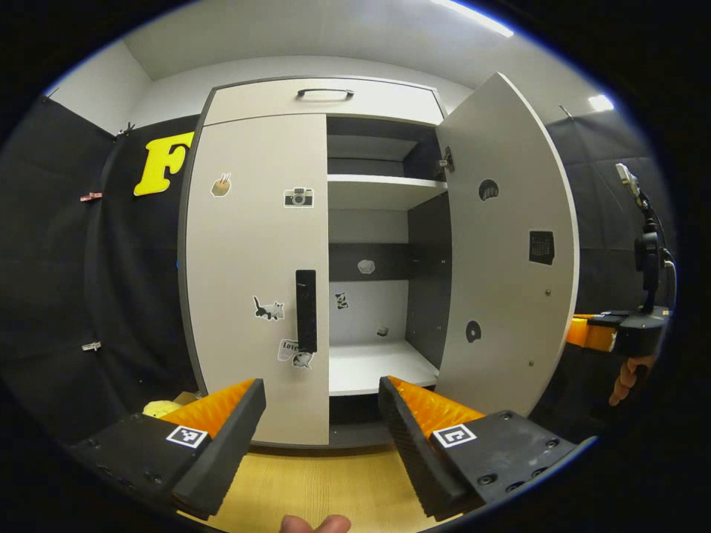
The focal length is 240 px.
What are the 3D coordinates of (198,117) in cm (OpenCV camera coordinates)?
(-63.9, -75.1, 65.4)

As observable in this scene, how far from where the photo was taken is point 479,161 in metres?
0.30

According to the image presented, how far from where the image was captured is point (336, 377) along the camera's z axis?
19.18 inches

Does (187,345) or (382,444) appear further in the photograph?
(382,444)

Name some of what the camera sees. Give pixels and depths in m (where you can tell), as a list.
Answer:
- table [306, 481]
- pale shoe cabinet [321, 96]: 0.369 m
- black handle [306, 311]: 0.345 m

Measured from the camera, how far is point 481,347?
1.051 feet

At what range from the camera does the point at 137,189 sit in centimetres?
59.1

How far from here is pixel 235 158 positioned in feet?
1.14

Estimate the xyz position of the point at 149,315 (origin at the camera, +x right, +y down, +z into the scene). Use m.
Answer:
(-0.783, 0.219, 0.641)

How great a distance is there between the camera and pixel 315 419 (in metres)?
0.39

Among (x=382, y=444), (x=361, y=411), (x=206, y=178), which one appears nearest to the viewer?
(x=206, y=178)

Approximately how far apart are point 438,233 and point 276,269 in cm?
36.4

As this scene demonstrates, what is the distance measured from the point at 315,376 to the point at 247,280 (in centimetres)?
23.2

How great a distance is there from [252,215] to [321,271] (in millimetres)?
157

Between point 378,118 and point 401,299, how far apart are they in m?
0.57

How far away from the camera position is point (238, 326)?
1.191 ft

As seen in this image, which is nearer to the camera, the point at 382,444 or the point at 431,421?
the point at 431,421

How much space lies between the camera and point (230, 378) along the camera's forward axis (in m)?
0.37
